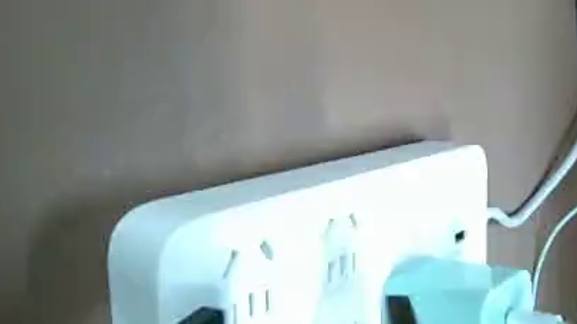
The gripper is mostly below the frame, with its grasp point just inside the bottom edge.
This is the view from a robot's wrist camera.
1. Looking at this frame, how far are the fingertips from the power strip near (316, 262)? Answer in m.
0.029 metres
